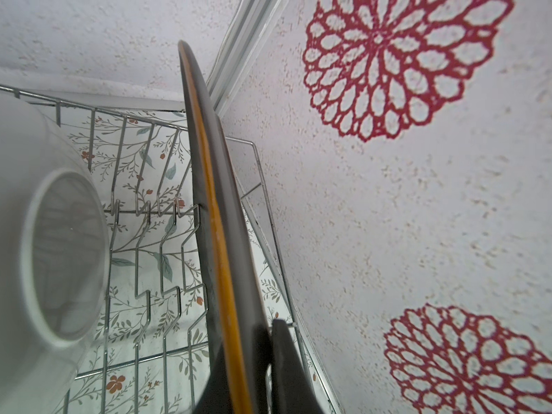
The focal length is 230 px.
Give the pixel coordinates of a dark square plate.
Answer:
(216, 251)

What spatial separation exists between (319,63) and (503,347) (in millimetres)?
364

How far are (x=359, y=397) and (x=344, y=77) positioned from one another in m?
0.448

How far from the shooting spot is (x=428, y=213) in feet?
0.892

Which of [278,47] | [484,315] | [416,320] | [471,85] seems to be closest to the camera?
[471,85]

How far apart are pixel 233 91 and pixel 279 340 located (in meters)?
0.448

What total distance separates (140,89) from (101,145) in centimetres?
14.2

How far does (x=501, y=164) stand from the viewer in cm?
22.5

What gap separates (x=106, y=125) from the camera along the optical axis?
0.314 meters

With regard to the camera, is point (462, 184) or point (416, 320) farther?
point (416, 320)

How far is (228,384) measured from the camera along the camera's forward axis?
0.061 metres

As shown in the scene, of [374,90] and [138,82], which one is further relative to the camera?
[138,82]

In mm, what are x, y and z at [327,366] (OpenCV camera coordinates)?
(87, 259, 416)

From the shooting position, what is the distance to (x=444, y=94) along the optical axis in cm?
24.1

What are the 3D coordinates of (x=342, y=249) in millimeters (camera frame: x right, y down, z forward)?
(97, 59, 355)

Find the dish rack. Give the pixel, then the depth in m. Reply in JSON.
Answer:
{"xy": [144, 233], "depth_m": 0.283}

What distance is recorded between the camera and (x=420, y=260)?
287mm

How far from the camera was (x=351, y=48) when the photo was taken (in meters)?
0.290

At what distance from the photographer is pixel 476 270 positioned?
0.831 feet
